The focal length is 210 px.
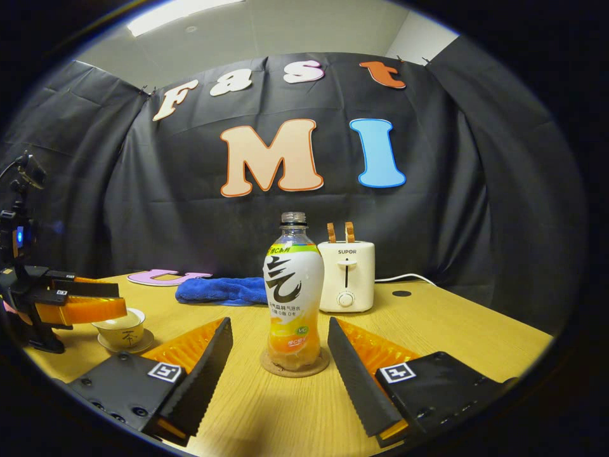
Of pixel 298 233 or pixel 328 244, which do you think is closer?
pixel 298 233

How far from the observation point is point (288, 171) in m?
0.70

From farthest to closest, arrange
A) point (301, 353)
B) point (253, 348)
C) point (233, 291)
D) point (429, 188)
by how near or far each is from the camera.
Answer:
point (429, 188) > point (233, 291) > point (253, 348) > point (301, 353)

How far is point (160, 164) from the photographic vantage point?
0.75 meters

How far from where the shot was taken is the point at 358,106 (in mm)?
684

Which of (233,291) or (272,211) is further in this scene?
(272,211)

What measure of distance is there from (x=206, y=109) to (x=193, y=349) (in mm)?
1033

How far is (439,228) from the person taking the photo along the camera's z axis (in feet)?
2.19

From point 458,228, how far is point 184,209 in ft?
3.68

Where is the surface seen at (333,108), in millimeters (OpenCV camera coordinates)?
(130, -552, 691)

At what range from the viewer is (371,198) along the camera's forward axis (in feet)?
2.29

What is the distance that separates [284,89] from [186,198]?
694 mm

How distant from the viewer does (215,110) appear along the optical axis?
0.71 m

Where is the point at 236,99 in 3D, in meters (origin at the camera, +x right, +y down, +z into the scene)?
(-0.290, -0.667, 0.710)

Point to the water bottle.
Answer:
(294, 299)

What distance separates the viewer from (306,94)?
696 mm

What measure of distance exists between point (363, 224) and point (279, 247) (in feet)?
1.78

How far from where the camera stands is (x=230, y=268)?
2.443ft
